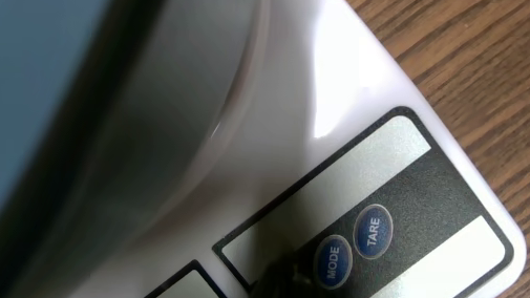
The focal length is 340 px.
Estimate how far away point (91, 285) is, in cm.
9.9
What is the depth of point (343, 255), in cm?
9.7
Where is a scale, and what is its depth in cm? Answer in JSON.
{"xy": [302, 106], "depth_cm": 9.6}
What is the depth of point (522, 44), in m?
0.114
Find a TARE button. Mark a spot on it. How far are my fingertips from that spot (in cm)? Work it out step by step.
Where the fingertips would meet: pixel (289, 279), depth ≈ 9.5 cm
TARE button: pixel (373, 231), depth ≈ 9.7 cm
Ahead = object depth - fingertip depth = 9.7 - 9.5 = 0.2 cm
Right of the fingertips ≈ 2.4 cm
Down from the fingertips ≈ -1.3 cm
Total distance = √(ahead² + right² + down²) = √(0.2² + 2.4² + (-1.3)²) = 2.7 cm
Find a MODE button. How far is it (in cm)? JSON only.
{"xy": [333, 261], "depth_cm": 9.7}
